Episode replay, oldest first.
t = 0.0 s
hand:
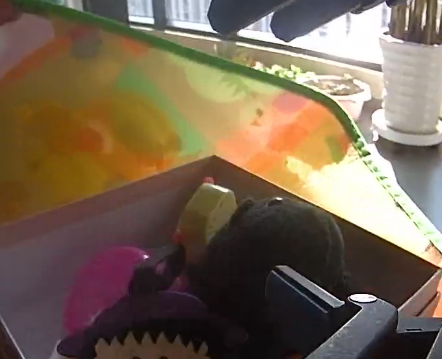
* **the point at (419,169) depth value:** 1735 millimetres.
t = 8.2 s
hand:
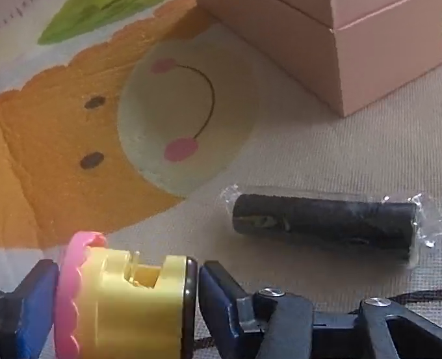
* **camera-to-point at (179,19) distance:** 374 millimetres.
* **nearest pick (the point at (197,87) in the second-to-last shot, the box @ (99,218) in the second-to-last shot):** The box @ (99,218) in the second-to-last shot.
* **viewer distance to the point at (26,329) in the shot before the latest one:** 281 millimetres.
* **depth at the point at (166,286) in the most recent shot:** 139 millimetres.
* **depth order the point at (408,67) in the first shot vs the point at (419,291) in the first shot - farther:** The point at (408,67) in the first shot.
